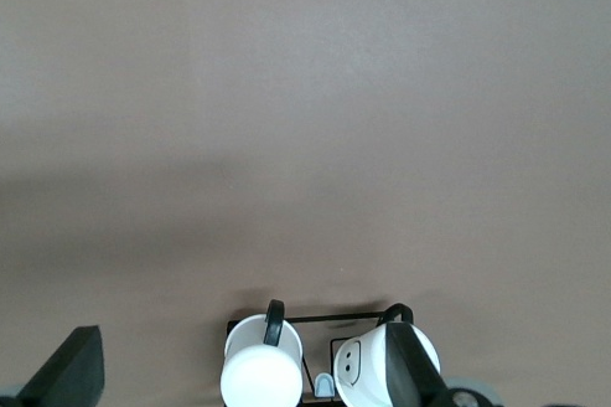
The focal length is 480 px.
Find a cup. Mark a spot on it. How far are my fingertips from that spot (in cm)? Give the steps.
Where the fingertips would meet: at (245, 331), depth ≈ 16.4 cm
Cup: at (262, 372), depth ≈ 49.6 cm
Forward = object depth - fingertip depth = 49.6 - 16.4 = 33.2 cm
Right of the fingertips ≈ -0.5 cm
Down from the fingertips ≈ 16.4 cm
Distance = √(forward² + right² + down²) = √(33.2² + (-0.5)² + 16.4²) = 37.0 cm
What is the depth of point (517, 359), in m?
0.663
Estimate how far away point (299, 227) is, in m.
0.630
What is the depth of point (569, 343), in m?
0.660
